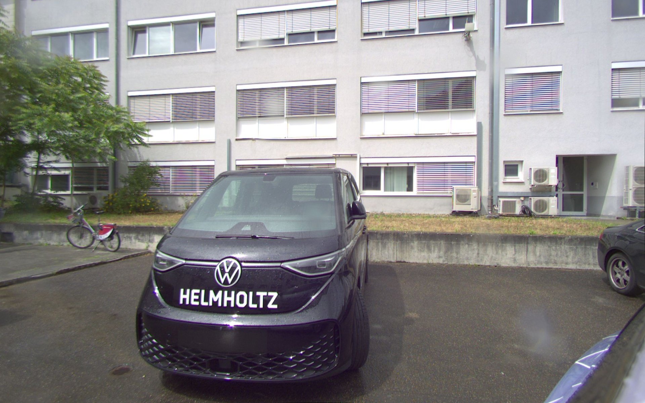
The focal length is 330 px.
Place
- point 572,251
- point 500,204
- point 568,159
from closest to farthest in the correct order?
point 572,251
point 500,204
point 568,159

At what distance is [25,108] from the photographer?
34.4ft

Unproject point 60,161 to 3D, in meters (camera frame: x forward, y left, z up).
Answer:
(15.71, 12.12, 1.65)

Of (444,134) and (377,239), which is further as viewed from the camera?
(444,134)

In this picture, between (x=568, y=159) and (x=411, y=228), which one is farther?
(x=568, y=159)

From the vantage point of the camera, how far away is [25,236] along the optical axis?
941cm

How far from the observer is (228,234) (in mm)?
3017

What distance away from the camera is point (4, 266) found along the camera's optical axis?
6623 mm

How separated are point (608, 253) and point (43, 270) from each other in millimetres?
10234

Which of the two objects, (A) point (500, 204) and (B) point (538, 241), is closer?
(B) point (538, 241)

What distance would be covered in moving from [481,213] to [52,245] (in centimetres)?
1323

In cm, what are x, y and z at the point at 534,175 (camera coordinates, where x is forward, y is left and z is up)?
(1157, -750, 74)

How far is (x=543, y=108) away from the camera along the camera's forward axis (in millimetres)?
12024

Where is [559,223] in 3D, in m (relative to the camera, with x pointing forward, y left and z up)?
(9.10, -6.59, -0.67)

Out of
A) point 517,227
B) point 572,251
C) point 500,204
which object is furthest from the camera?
point 500,204

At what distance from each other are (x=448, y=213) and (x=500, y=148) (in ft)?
9.56

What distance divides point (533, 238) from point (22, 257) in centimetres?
1123

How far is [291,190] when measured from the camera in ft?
18.8

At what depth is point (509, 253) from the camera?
280 inches

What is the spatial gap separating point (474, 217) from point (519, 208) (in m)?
1.84

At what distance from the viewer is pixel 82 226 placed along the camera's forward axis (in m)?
8.50

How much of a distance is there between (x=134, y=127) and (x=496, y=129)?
13.2 meters

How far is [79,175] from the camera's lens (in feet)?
62.4
